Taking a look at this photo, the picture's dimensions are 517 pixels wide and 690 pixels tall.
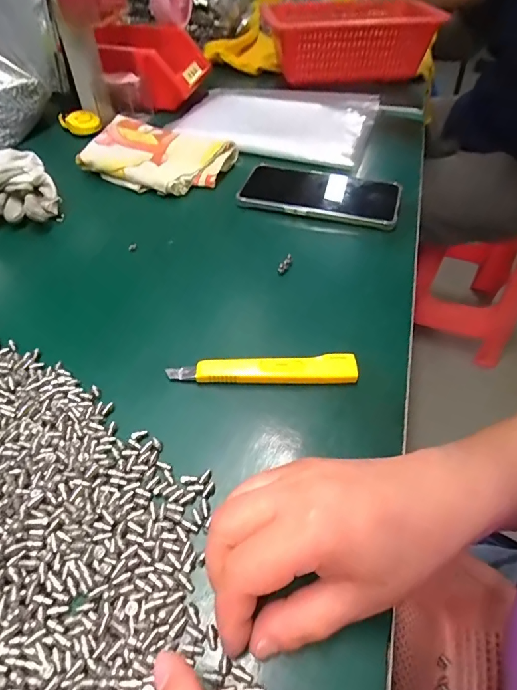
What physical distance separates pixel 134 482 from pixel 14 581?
7.3 cm

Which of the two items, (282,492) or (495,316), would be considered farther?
(495,316)

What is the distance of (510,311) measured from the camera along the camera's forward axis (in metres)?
1.138

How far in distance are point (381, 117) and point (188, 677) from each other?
0.654 m

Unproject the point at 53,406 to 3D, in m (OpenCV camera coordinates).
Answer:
(-0.138, 0.041, 0.278)

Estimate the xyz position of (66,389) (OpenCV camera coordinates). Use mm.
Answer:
(-135, 32, 292)

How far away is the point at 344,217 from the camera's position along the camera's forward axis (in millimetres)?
418

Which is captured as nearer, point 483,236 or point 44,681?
point 44,681

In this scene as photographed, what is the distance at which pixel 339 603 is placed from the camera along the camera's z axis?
184mm

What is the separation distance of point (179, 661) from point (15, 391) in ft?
0.686

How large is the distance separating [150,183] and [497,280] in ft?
4.528

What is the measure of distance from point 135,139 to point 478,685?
0.631 m

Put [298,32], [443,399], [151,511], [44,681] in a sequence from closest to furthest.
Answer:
1. [44,681]
2. [151,511]
3. [298,32]
4. [443,399]

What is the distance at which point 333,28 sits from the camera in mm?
603

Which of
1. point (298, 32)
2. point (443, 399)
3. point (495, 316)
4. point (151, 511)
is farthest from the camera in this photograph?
point (443, 399)

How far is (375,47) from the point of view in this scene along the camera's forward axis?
2.117 ft

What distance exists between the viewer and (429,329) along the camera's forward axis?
120.9 cm

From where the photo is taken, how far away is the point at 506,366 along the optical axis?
1.254 meters

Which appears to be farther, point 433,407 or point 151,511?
point 433,407

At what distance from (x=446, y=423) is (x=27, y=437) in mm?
1375

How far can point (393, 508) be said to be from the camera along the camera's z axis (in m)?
0.188

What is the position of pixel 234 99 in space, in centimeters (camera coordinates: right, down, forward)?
(-3.4, -34.1, 57.7)

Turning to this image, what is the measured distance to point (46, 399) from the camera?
0.928 feet
